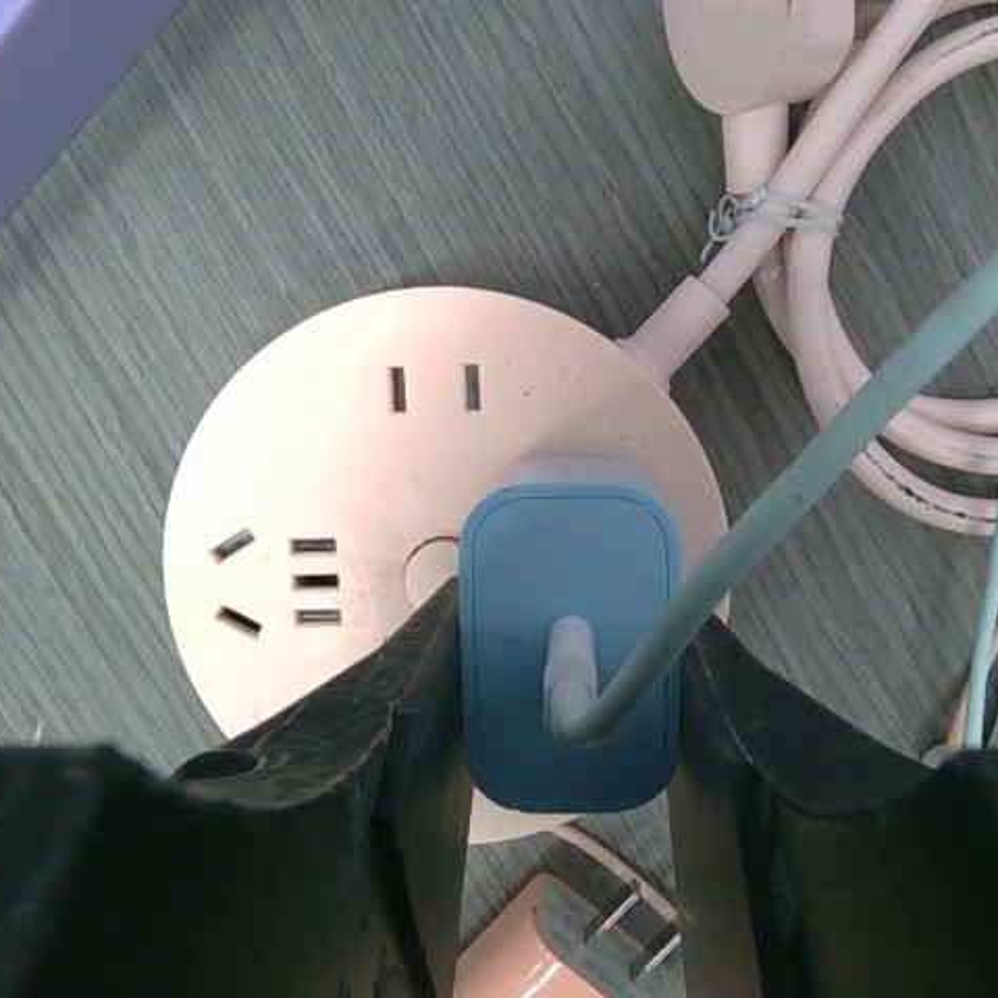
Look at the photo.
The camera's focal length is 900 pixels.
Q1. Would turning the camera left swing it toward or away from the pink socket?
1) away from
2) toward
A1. 2

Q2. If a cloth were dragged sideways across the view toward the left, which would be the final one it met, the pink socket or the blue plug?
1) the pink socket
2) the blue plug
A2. 1

